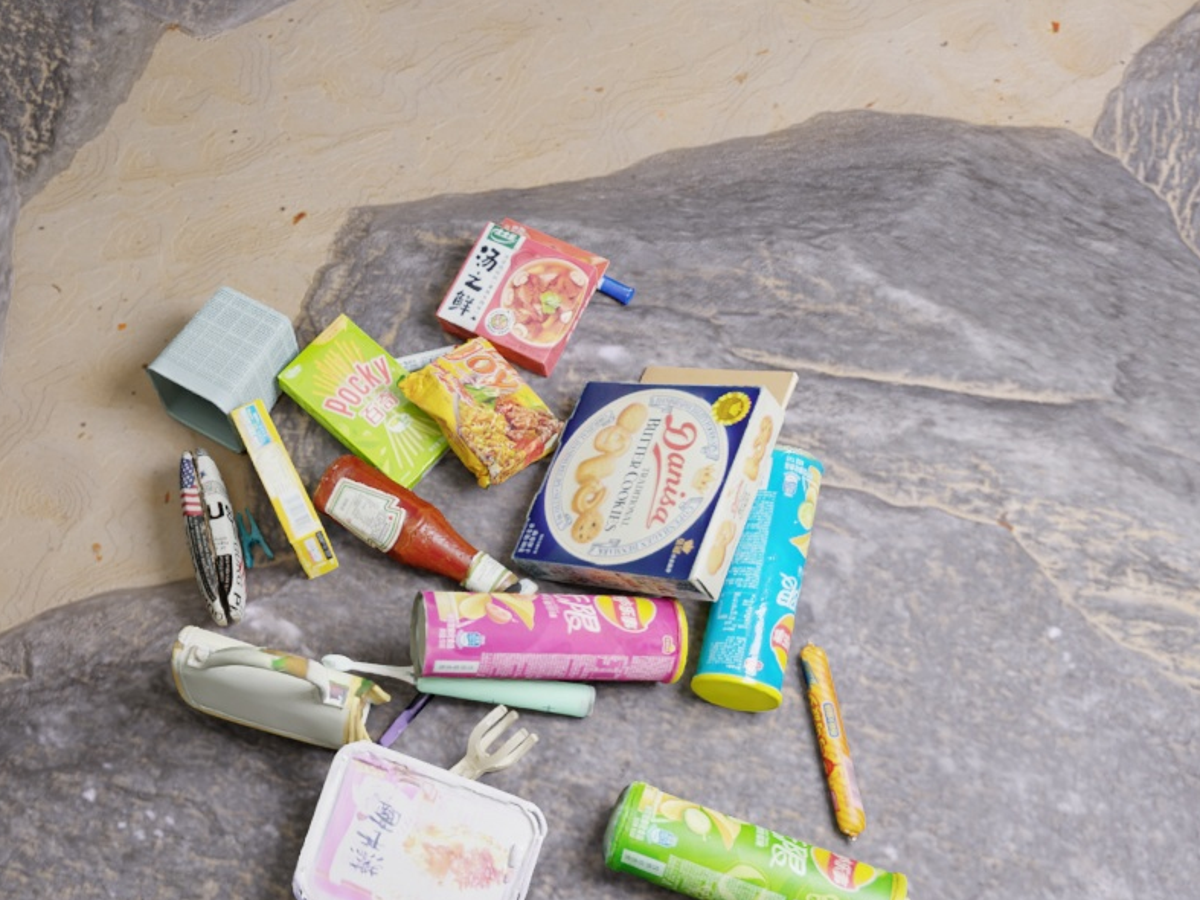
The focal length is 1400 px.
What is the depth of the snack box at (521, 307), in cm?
127.2
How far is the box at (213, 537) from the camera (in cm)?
121.1
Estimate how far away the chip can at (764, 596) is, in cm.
114.0
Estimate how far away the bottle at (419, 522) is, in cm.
119.1
